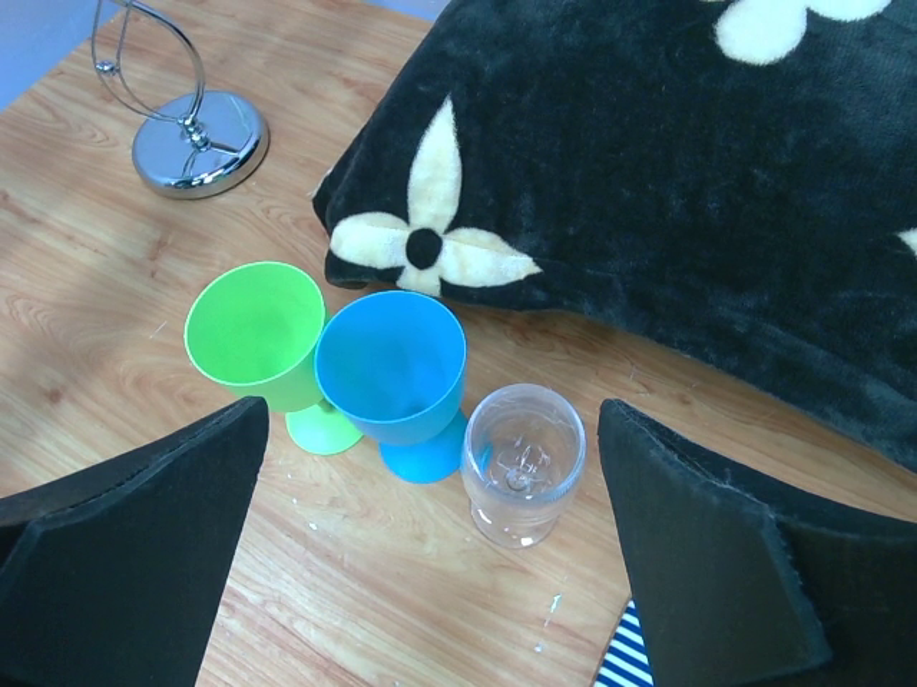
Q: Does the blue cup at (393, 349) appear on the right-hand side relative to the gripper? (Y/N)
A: N.
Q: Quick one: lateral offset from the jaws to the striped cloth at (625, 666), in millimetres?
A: right by 122
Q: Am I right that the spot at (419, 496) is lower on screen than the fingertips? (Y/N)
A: Y.
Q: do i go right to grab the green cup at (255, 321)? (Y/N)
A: N.
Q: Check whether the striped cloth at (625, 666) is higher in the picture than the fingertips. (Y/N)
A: N.
